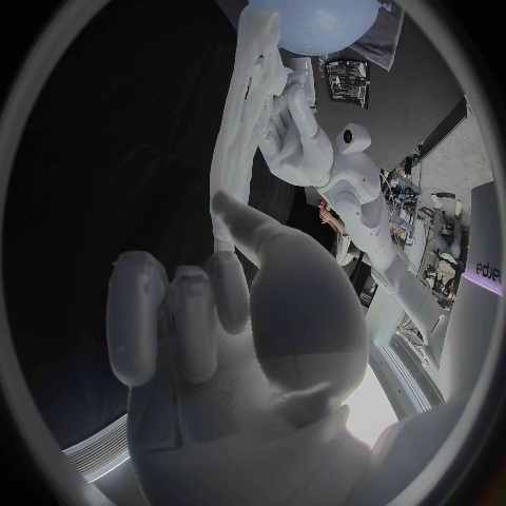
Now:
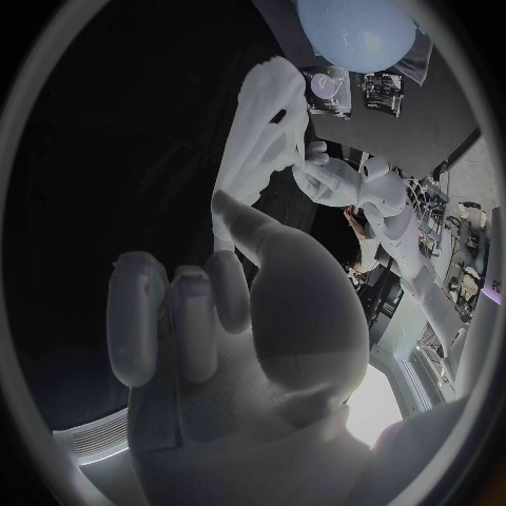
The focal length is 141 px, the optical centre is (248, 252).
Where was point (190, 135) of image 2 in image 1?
[150, 136]
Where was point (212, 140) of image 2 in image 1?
[174, 141]
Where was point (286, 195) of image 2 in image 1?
[256, 194]
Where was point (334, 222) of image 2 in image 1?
[308, 220]
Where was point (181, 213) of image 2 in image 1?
[144, 217]
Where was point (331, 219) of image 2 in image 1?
[305, 217]
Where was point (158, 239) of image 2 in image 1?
[121, 246]
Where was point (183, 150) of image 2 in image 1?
[144, 152]
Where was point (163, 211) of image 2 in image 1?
[125, 216]
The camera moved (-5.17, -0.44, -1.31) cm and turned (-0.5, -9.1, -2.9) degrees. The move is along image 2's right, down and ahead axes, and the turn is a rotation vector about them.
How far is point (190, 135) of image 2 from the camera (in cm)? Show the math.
In image 1: (150, 136)
Lens distortion: too large to triangulate
Depth ≈ 41.1 cm
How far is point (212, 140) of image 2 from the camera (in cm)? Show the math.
In image 1: (174, 141)
Lens distortion: too large to triangulate
Depth ≈ 48.7 cm
